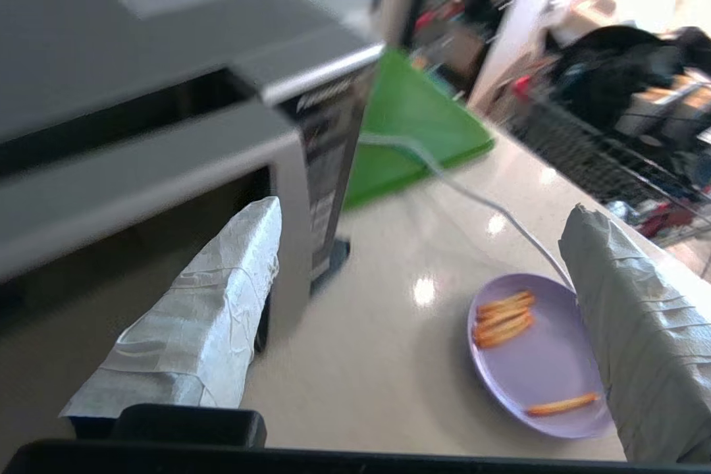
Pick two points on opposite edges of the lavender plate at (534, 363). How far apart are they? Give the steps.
Actual span ≈ 18.8 cm
Opposite edges: (508, 274), (556, 436)
Apparent span = √((556 - 508)² + (436 - 274)²) = 169 px
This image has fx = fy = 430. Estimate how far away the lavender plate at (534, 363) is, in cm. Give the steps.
Distance = focal length × actual span / apparent span = 430 × 18.8 / 169 = 47.8 cm
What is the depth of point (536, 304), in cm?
54.8
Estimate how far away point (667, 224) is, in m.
1.055
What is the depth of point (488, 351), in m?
0.490
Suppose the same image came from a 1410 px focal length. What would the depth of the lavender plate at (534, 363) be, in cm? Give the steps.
Distance = focal length × actual span / apparent span = 1410 × 18.8 / 169 = 156.9 cm
